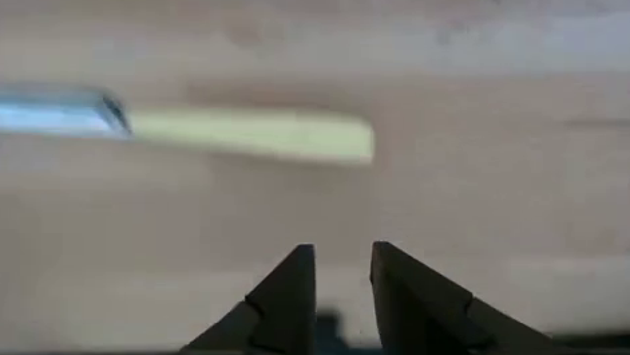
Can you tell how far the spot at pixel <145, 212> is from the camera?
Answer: 19.5 centimeters
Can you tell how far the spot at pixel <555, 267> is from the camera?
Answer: 23.0 centimeters
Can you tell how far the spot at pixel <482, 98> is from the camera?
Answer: 20.1 centimeters
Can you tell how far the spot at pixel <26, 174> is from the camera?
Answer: 18.6 centimeters
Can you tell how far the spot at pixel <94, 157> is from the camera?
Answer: 18.7 centimeters
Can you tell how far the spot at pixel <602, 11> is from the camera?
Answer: 20.0 centimeters
